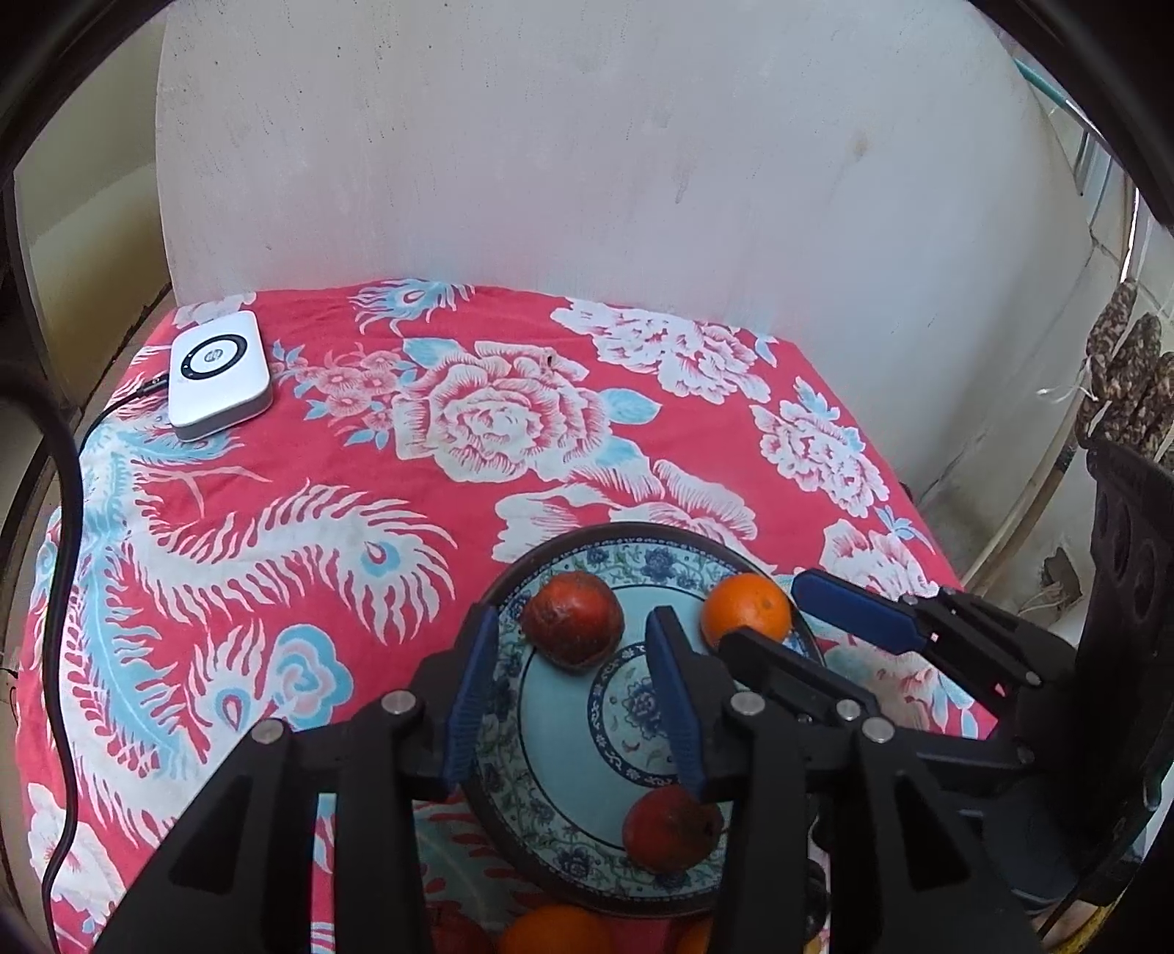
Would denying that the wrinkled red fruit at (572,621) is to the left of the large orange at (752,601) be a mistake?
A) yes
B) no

A) yes

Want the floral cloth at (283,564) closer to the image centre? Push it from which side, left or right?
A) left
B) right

A) left

